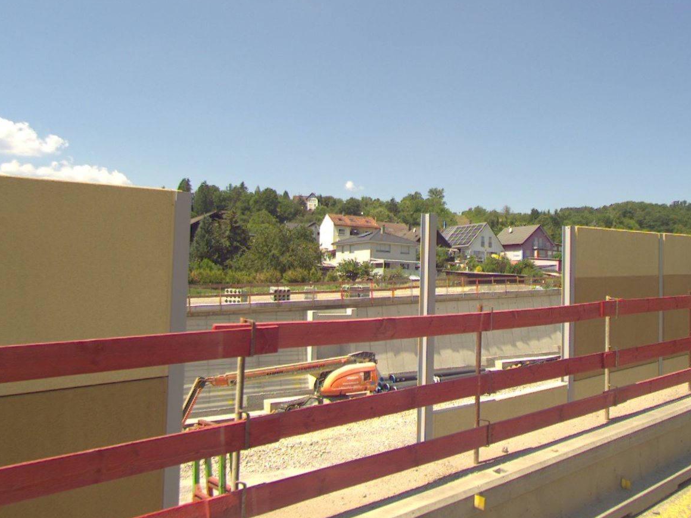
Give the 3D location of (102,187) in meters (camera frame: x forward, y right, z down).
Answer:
(7.74, -3.12, -0.88)

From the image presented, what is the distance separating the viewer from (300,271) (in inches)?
2515

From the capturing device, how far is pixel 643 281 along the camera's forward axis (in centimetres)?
1654

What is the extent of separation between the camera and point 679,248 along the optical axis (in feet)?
59.3

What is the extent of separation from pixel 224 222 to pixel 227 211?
153 centimetres

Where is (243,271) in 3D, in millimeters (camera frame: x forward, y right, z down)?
(70303, -11880, 1359)

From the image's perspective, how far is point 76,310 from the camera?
7.51 m

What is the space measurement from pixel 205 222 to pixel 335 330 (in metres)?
45.0

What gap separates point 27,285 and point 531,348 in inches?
1804

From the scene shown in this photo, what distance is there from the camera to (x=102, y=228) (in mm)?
7717

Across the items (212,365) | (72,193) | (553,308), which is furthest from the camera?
(212,365)

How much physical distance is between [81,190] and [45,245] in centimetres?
79

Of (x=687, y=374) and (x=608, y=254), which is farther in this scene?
(x=687, y=374)

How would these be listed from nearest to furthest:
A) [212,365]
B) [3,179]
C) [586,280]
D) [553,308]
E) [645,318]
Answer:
[553,308] → [3,179] → [586,280] → [645,318] → [212,365]

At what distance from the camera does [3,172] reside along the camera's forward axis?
704 cm

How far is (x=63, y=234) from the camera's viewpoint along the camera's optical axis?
293 inches

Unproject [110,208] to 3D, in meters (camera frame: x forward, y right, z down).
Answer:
(7.80, -3.03, -0.63)

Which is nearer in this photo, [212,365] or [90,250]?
[90,250]

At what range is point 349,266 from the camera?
78.6 m

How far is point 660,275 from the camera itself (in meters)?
17.2

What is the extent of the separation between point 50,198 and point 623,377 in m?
14.4

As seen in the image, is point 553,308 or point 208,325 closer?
point 553,308

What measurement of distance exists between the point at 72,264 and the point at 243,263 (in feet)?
210
